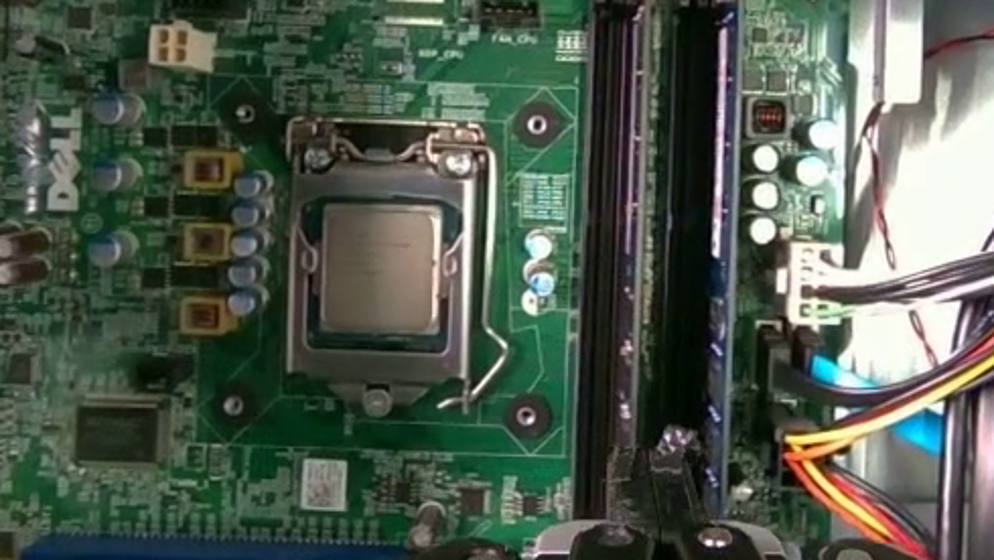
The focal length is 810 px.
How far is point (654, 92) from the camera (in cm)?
20.4
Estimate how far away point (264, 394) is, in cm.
20.5
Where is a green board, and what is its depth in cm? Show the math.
Position in the image: (351, 23)
Edges: (51, 243), (575, 243)
Apparent span = 575 - 51 = 524 px
Real span ≈ 13.4 cm
Distance from the camera = focal length * real span / apparent span = 810 * 13.4 / 524 = 20.7 cm
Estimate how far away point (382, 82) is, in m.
0.207
